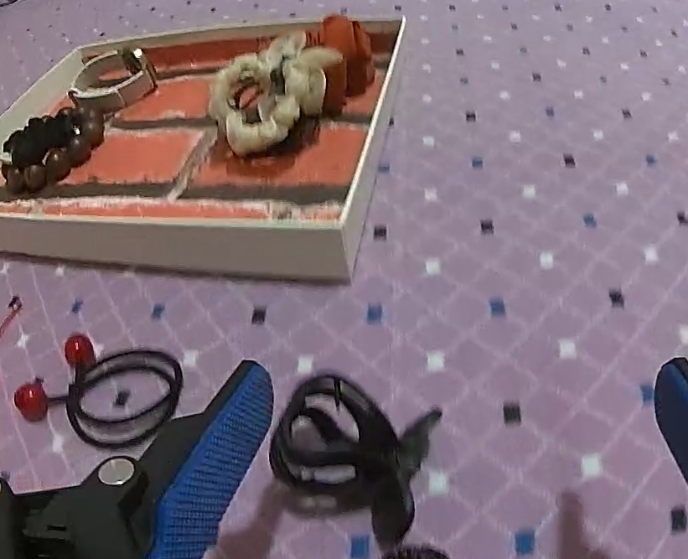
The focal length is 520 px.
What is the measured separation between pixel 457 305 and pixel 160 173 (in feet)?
0.697

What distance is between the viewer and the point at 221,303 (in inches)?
9.60

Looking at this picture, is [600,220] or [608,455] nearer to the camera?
[608,455]

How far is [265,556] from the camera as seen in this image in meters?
0.159

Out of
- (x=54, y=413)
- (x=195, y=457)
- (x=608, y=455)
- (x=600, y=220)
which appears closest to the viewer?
(x=195, y=457)

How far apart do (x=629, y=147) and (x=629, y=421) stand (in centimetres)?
18.8

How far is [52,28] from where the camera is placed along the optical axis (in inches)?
26.49

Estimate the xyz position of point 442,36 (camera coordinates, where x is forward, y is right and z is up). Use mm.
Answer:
(407, 79, 210)

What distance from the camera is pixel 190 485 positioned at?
3.27 inches

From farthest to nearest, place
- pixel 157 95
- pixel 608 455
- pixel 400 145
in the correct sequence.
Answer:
pixel 157 95 > pixel 400 145 > pixel 608 455

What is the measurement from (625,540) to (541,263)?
5.22 inches

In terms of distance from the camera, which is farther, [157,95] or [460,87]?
[157,95]

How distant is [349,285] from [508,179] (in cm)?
10.9

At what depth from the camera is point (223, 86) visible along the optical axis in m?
0.298

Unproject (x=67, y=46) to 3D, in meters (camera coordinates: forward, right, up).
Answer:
(0.567, -0.384, 0.286)

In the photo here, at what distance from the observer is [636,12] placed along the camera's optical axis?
0.416 m

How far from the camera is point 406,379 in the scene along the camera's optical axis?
201mm

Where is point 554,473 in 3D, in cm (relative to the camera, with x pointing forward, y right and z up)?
(16.0, 6.9, -6.9)

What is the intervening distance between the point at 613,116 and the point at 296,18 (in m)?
0.328

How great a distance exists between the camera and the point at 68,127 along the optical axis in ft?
1.104

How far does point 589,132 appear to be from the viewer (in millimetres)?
289

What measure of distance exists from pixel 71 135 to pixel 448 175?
275 millimetres

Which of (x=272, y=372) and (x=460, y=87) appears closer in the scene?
(x=272, y=372)
